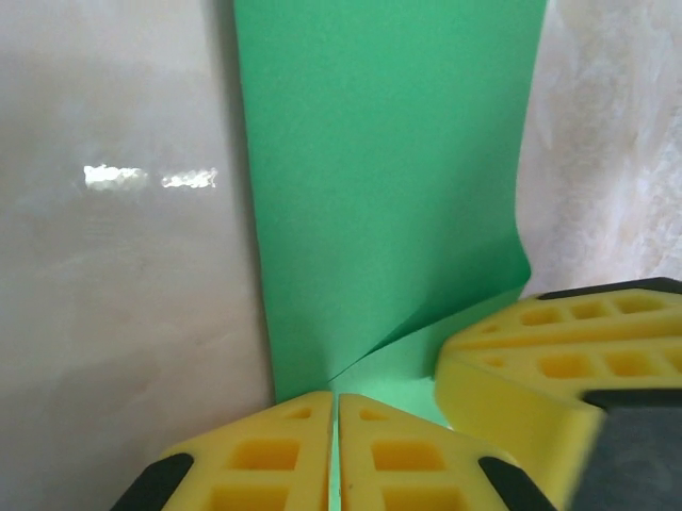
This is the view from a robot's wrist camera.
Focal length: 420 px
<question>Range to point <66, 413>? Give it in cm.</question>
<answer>6.3 cm</answer>
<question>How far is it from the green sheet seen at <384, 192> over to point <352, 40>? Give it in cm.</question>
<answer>3.1 cm</answer>
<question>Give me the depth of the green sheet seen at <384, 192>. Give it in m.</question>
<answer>0.094 m</answer>
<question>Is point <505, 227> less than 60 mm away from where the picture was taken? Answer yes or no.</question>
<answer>no</answer>
